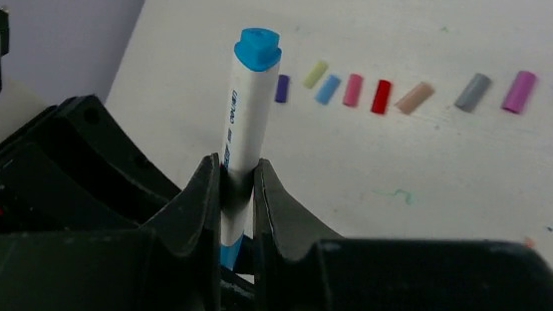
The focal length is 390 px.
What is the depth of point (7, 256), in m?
0.04
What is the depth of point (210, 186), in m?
0.11
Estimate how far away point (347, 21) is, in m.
0.41
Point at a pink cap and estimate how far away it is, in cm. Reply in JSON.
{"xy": [523, 85], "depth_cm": 28.5}
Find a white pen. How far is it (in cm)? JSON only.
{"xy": [257, 51], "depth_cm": 9.9}
